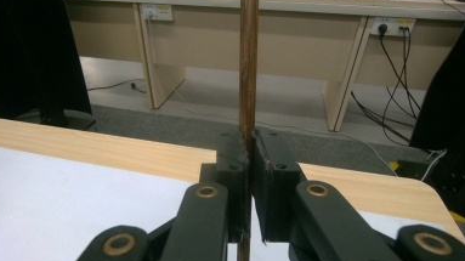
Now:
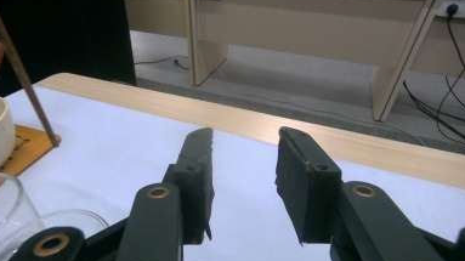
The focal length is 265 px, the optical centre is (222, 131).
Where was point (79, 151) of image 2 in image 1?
[5, 219]
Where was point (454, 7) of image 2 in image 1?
[384, 27]
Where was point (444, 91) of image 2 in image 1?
[387, 99]
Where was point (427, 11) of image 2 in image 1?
[363, 30]
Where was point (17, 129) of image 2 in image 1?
out of view
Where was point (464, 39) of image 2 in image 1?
[395, 54]
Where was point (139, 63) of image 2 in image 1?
[93, 89]
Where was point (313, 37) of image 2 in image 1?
[265, 56]
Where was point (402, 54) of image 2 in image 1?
[346, 68]
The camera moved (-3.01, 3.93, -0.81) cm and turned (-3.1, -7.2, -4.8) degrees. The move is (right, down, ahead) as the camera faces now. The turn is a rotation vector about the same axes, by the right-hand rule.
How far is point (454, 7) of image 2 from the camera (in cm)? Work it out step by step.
In image 1: (384, 27)
Lens distortion: small
With the camera's turn undone = (384, 27) rotated by (3.1, 7.2, 4.8) degrees = (449, 16)
Parallax in y = 16 − 7 = 9 px, too small to triangulate
Depth ≈ 113.3 cm
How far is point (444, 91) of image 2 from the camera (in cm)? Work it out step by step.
In image 1: (387, 99)
Lens distortion: small
With the camera's turn undone = (387, 99) rotated by (3.1, 7.2, 4.8) degrees = (442, 97)
Parallax in y = 97 − 91 = 6 px, too small to triangulate
Depth ≈ 183.6 cm
